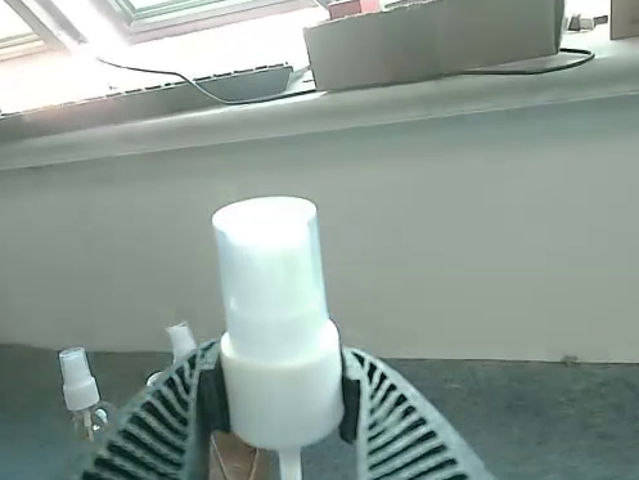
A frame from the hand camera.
What is the true 3D distance from the point at (284, 85) to the point at (496, 174) (inches)? Roughly is fine. Digits only. -> 7
camera to the point at (604, 340) distance pls
Measure in inches. Roughly is fine. Digits only. -> 19
Could you estimate how far the point at (496, 174) is from the camera (inches)? Roughly is fine. Digits only. -> 18
Could you check which is nearer to the camera, the point at (50, 269) or the point at (284, 85)? -> point at (284, 85)
Estimate, in the real 3D scene, the distance from the point at (382, 306) to the point at (422, 10). Measure in inches. Roughly is fine. Digits only. -> 11
Can you tell how far the point at (17, 360) is from the camera (inches)? Roughly is fine. Digits only. -> 28
What is the Euclidean distance between the point at (17, 360) and the point at (50, 269) (inches)? Roughly is fine. Digits only. -> 5
